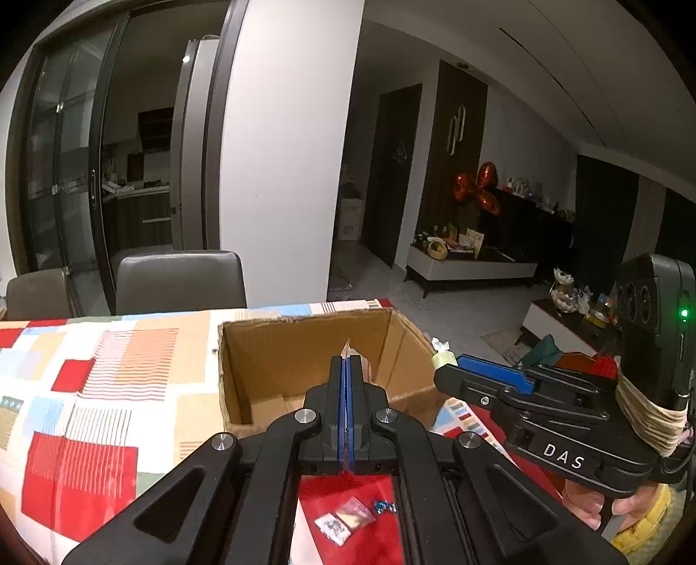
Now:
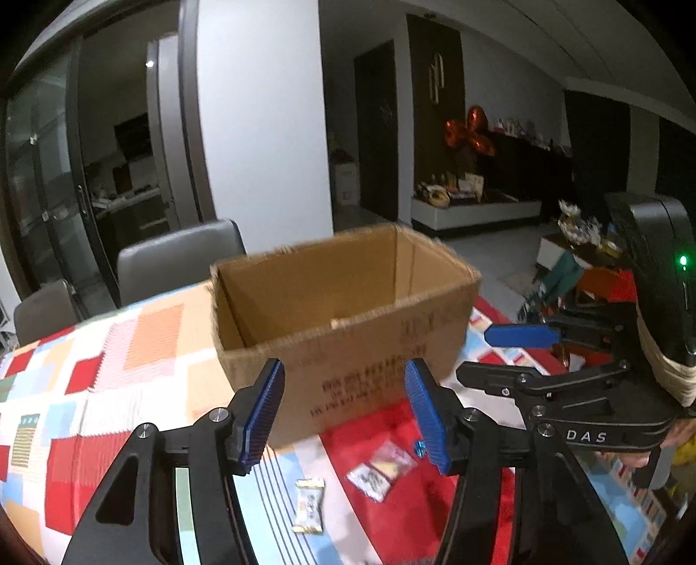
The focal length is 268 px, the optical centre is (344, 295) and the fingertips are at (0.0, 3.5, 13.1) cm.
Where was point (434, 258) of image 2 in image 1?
[419, 348]
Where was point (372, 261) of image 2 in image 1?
[363, 338]
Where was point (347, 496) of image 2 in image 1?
[313, 538]
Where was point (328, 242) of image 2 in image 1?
[327, 316]
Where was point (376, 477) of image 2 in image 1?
[339, 525]
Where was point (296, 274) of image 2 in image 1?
[294, 340]
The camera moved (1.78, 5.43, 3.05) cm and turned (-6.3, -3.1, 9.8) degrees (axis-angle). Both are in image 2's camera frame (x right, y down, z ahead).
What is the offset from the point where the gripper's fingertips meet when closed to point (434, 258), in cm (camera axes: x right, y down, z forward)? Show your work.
In image 1: (419, 348)
Lens distortion: too large to triangulate
Depth by eye ≈ 28.5 cm
Right of the camera ≈ 10.0 cm
Down from the camera ≈ -4.2 cm
Offset = (right, down, depth) − fingertips = (10.0, -4.2, 28.5) − (0.0, 3.5, 13.1) = (10.0, -7.7, 15.4) cm
Between the fingers? no
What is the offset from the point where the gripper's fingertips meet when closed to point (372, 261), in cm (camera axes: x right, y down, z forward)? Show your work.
In image 1: (363, 338)
Lens distortion: small
Corrected for the turn = (363, 338) rotated by (6.3, 3.1, -9.8) degrees = (382, 303)
Disparity in y = 303 − 261 = 42 px
Pixels from centre = 303 − 295 = 8 px
Depth = (focal length × move down − pixels from centre × move ahead) ÷ disparity = (268 × 5.43 − 8 × 3.05) ÷ 42 = (1455.24 − 24.4) ÷ 42 = 1430.84 ÷ 42 = 34.1 cm
Right of the camera = (x − centre x) × depth ÷ focal length = (372 − 344) × 34.1 ÷ 268 = 3.6 cm
Down from the camera = (y − centre y) × depth ÷ focal length = (261 − 295) × 34.1 ÷ 268 = -4.3 cm
Offset = (right, down, depth) − fingertips = (3.6, -4.3, 34.1) − (0.0, 3.5, 13.1) = (3.6, -7.8, 21.0) cm
Between the fingers? no
